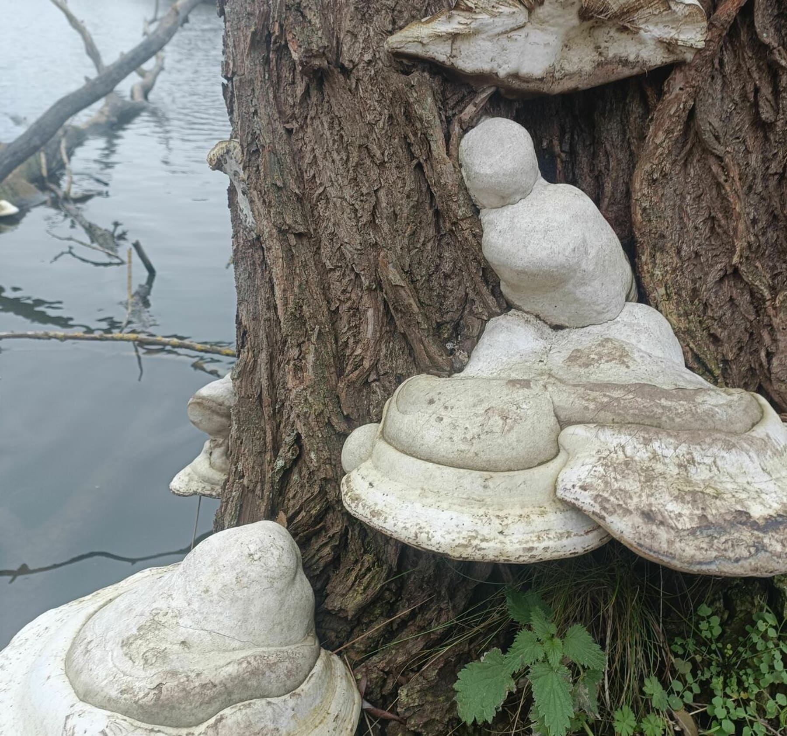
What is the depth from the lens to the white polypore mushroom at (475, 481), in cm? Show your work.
Opposite edges: (343, 448), (608, 538)
Actual size across the view ≈ 18.2 cm
Size in pixels = √((608 − 343)² + (538 − 448)²) = 280 px
Focal length ≈ 730 px
Depth = focal length × actual size / size in pixels = 730 × 18.2 / 280 = 47.5 cm
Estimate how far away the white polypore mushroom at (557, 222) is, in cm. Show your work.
Opposite edges: (489, 119), (589, 325)
Actual size across the view ≈ 18.0 cm
Size in pixels = √((589 − 489)² + (325 − 119)²) = 229 px
Depth = focal length × actual size / size in pixels = 730 × 18.0 / 229 = 57.4 cm
